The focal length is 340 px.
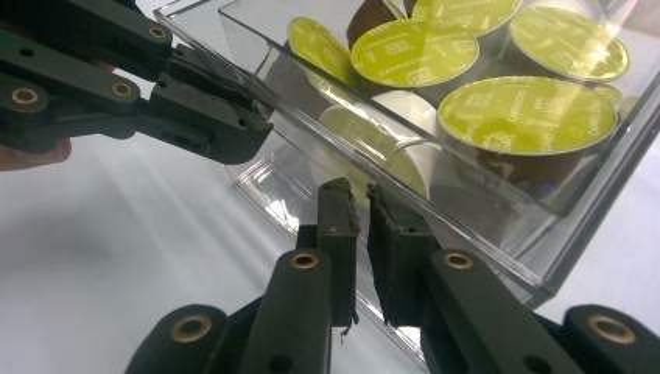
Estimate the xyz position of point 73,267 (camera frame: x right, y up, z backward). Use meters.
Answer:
(-0.146, -0.046, -0.192)

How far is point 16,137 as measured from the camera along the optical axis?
0.290ft

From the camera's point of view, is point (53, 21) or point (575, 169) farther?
point (53, 21)

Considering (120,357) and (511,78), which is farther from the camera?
(120,357)

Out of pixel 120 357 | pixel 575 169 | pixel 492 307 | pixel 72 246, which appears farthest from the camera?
pixel 72 246

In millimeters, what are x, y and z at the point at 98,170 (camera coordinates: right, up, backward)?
(-161, 11, -234)

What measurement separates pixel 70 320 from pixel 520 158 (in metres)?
0.217

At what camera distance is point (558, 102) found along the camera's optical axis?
0.313 feet

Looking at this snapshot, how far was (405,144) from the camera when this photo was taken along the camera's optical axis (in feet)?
0.297

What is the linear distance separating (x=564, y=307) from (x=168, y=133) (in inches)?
7.57

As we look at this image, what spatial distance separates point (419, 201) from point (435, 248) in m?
0.012

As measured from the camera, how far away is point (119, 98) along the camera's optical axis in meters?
0.098

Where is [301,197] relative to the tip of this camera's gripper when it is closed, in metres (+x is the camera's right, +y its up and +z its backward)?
(-0.026, 0.000, -0.097)

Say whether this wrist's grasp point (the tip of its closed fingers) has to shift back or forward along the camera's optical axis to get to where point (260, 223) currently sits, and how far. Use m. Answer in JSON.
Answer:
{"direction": "forward", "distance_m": 0.089}

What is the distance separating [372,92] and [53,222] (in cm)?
21.5

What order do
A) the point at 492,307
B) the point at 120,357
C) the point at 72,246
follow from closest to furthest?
the point at 492,307 < the point at 120,357 < the point at 72,246

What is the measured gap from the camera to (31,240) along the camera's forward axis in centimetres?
20.4

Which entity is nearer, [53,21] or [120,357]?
[53,21]

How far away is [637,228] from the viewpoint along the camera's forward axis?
0.611 ft

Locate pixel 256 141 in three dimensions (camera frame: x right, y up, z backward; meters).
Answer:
(-0.024, 0.015, -0.110)

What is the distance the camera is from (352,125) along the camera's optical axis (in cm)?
9.7

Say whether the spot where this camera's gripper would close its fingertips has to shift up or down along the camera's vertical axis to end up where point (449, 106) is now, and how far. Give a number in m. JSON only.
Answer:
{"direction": "up", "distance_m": 0.032}

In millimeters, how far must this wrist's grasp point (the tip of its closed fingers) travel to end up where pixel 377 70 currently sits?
54

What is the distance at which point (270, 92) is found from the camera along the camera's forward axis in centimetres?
10.5

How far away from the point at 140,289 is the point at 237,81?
5.35 inches

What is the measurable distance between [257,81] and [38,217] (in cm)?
20.2

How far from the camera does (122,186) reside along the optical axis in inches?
8.84
